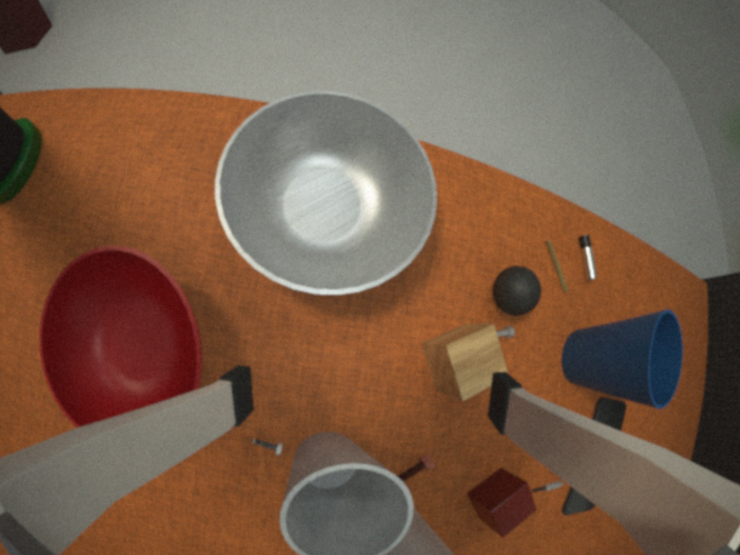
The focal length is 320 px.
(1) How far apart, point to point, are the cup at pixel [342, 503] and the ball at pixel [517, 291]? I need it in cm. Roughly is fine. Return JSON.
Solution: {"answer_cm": 21}
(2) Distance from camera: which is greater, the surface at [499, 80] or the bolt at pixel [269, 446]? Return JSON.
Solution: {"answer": "surface at [499, 80]"}
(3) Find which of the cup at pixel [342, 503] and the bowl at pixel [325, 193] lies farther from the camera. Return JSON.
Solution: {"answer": "bowl"}
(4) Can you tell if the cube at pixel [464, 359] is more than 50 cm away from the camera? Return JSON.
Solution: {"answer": false}
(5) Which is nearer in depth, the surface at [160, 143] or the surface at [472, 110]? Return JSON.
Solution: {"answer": "surface at [160, 143]"}
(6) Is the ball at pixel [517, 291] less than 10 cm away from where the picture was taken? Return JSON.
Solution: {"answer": false}
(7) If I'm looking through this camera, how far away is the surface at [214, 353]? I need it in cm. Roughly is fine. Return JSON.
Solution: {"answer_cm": 21}
